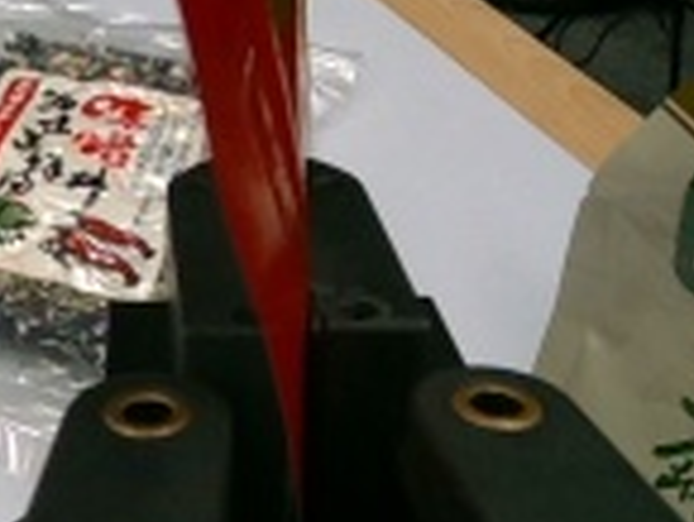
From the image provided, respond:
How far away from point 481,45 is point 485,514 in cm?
51.4

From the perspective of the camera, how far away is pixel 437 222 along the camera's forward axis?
449mm

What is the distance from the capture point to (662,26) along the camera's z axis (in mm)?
1830

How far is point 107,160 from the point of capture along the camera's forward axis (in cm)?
42.0

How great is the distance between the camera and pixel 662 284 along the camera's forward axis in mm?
268

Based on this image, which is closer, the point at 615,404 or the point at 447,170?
the point at 615,404

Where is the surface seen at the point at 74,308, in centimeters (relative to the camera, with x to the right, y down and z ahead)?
(-9.9, 1.7, 36.9)

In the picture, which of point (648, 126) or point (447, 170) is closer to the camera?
point (648, 126)

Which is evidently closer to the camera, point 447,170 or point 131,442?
point 131,442

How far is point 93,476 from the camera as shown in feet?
0.212

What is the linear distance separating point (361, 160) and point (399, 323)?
1.278 feet

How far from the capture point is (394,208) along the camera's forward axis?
452 millimetres

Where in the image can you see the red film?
(241, 2)

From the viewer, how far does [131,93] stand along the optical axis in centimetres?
45.3

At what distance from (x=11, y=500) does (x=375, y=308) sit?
281 millimetres

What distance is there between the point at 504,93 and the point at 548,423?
47.4 centimetres

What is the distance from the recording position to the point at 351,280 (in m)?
0.088

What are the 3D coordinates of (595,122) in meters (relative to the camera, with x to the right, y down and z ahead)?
(0.118, -0.068, 0.527)
